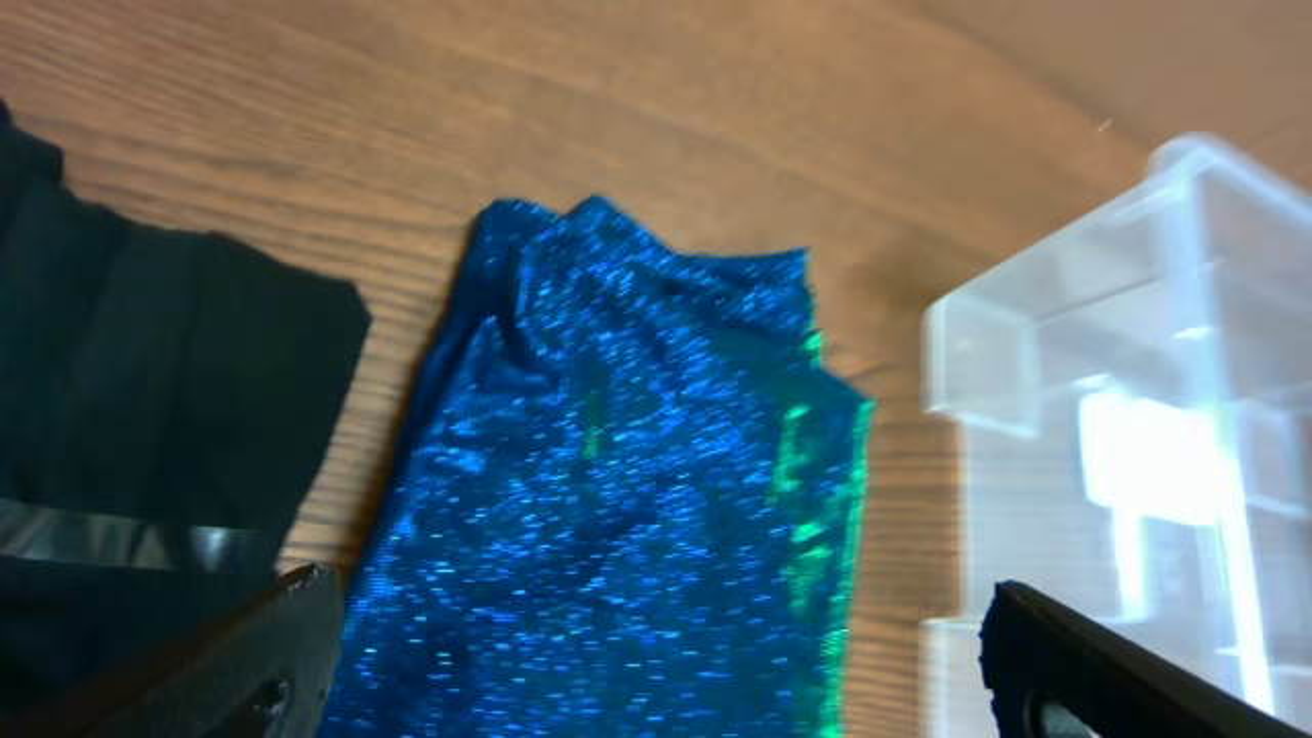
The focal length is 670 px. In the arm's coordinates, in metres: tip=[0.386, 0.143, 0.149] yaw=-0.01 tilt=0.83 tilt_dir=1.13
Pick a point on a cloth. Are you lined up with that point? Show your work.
Cloth: pixel (618, 472)
Where the gripper would land if lowered vertically: (482, 579)
Gap right in the image: about 0.046 m
Gap up in the image: about 0.038 m
Image right, in the arm's axes = (cos(yaw), sin(yaw)) = (cos(-0.01), sin(-0.01)) = (1.000, -0.010)
Image up, in the arm's axes = (-sin(yaw), cos(yaw)) = (0.010, 1.000)
Move = gap right * image right + gap up * image up = 0.046 * (1.000, -0.010) + 0.038 * (0.010, 1.000) = (0.046, 0.038) m
New position = tip + move = (0.386, 0.143) + (0.046, 0.038) = (0.432, 0.181) m
Distance to move = sqrt(0.046^2 + 0.038^2) = 0.060 m
Lined up (within 0.02 m)? 0.060 >= 0.02, so no
